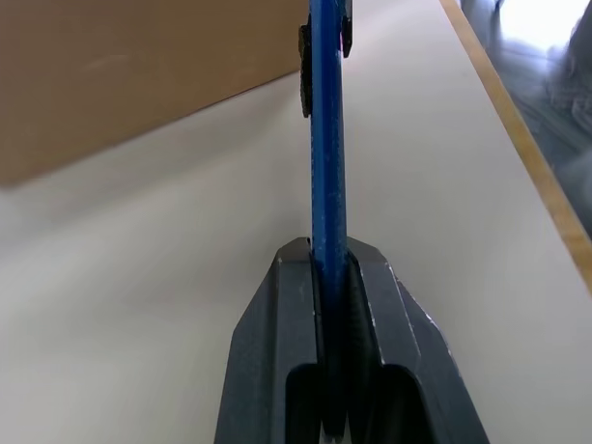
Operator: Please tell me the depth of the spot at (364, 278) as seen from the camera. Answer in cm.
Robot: 6.9 centimeters from the camera.
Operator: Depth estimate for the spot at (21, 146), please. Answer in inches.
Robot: About 5.9 inches from the camera.
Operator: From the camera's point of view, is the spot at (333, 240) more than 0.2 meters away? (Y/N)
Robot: N
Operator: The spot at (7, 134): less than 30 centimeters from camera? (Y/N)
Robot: Y
